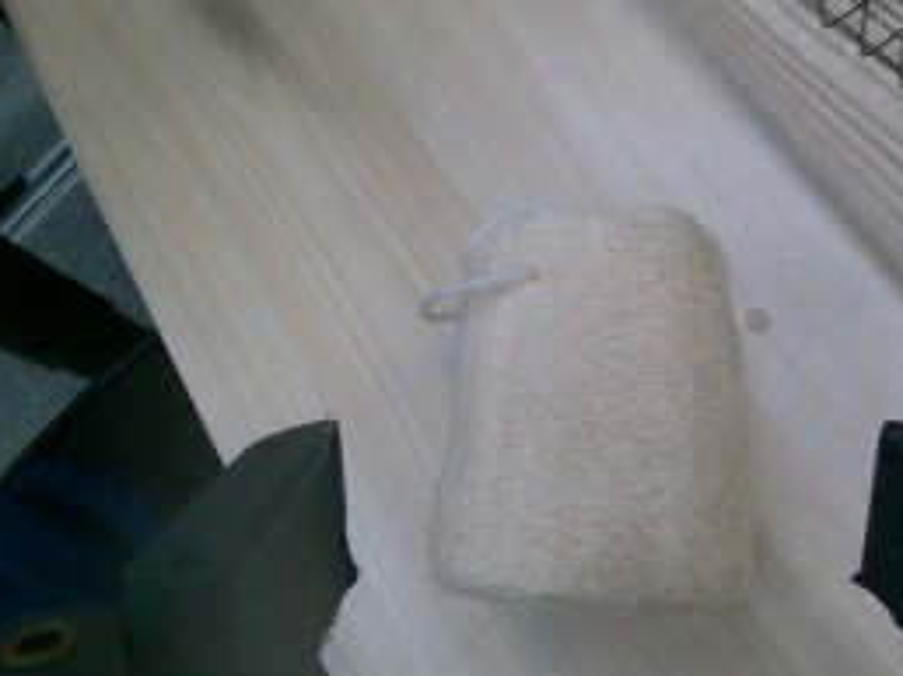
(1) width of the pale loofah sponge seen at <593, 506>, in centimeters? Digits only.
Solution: 5.6
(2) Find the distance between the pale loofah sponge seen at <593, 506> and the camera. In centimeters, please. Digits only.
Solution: 13.2
